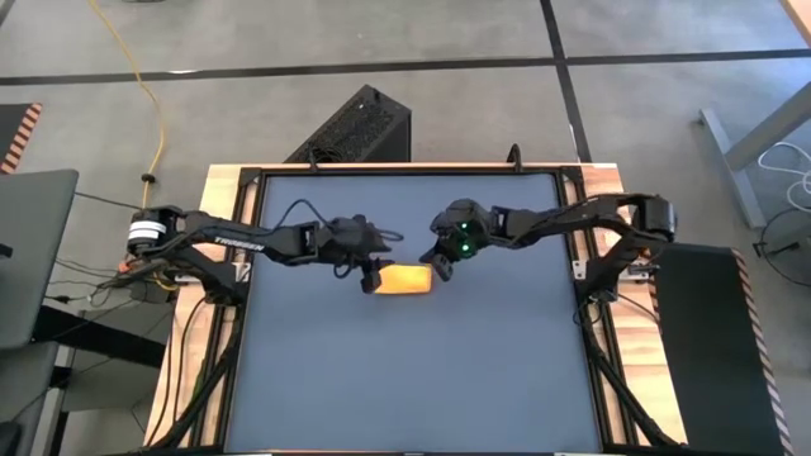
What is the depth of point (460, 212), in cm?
82.5
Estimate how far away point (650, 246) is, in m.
0.690
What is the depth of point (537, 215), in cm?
79.3
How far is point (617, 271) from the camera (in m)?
0.849
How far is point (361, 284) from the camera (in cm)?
89.1
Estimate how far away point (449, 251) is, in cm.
90.9
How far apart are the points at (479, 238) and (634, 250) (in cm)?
29.3
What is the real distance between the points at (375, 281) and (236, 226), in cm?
29.9
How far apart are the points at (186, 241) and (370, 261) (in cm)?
36.4
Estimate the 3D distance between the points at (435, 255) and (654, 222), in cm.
41.1
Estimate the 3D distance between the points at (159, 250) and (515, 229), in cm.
64.7
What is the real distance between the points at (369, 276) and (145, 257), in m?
0.414
